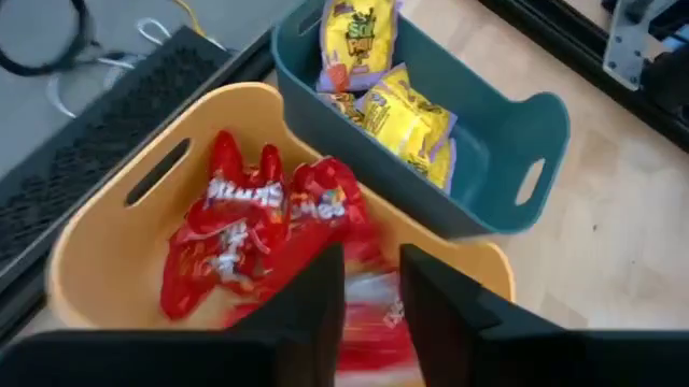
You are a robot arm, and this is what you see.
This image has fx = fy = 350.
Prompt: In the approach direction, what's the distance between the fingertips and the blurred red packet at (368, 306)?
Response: 8.1 cm ahead.

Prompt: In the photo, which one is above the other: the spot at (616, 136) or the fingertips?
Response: In the photo, the spot at (616, 136) is above the fingertips.

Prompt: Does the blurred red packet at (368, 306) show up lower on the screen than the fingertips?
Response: Yes.

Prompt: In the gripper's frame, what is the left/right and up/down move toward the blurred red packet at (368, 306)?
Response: Go 0.3 cm right and 8.0 cm down.

